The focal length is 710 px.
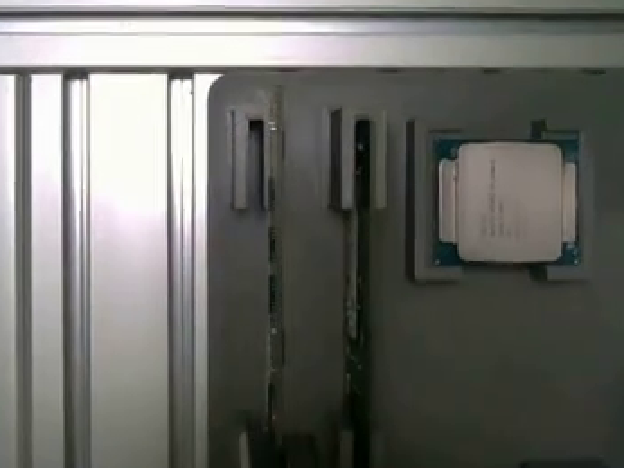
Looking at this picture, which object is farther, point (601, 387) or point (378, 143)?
point (601, 387)

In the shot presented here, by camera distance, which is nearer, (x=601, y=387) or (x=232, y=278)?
(x=232, y=278)

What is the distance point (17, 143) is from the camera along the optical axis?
25.5cm

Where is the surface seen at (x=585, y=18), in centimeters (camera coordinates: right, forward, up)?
(10.5, 28.2, 8.3)

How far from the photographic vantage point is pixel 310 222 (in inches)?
10.23

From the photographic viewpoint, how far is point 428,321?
0.268 metres

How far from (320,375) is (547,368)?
0.084 meters

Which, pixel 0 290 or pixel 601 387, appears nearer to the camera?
pixel 0 290

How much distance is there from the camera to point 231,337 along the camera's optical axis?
257mm

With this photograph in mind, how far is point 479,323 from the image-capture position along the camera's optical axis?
0.270 metres

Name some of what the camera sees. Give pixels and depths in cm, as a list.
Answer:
- loose processor (509,202): 25.6 cm
- grey parts tray (495,380): 27.2 cm
- ram (270,292): 25.9 cm

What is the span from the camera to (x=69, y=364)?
0.869ft

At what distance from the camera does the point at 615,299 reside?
0.277 m

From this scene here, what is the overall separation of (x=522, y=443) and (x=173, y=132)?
0.567ft

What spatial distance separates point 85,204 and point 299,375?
4.02 inches

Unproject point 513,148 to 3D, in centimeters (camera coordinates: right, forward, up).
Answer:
(6.9, 25.5, 3.0)

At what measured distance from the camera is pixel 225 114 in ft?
0.786

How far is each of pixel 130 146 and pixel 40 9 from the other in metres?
0.062
